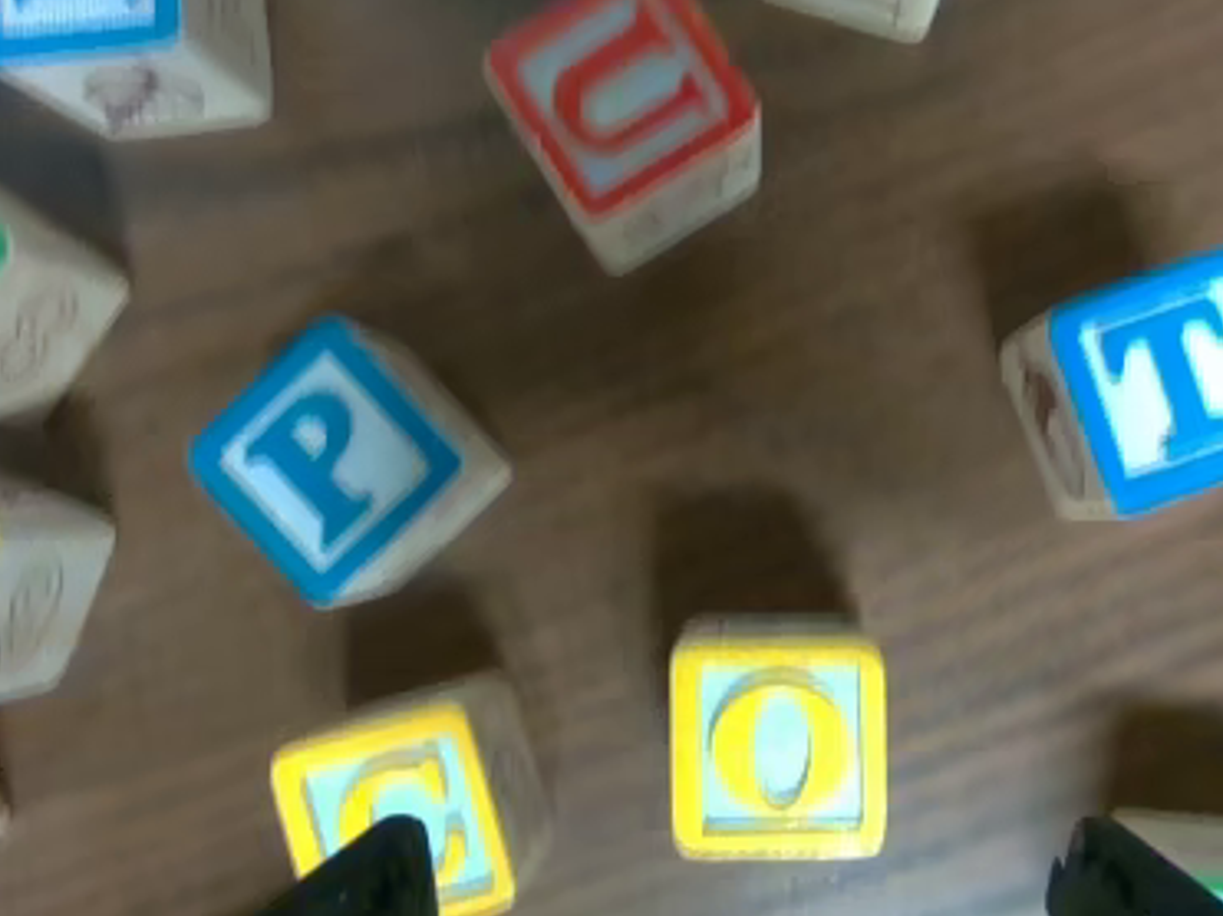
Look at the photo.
Q: Looking at the gripper camera image, is the yellow-framed cube at pixel (776, 680) narrower than 44 mm? Write 1 for yes and 0 for no.
A: 1
Q: Which direction in the image, down or up, should the yellow-framed cube at pixel (776, 680) be moved toward the red-lettered cube at pixel (621, 90)?
A: up
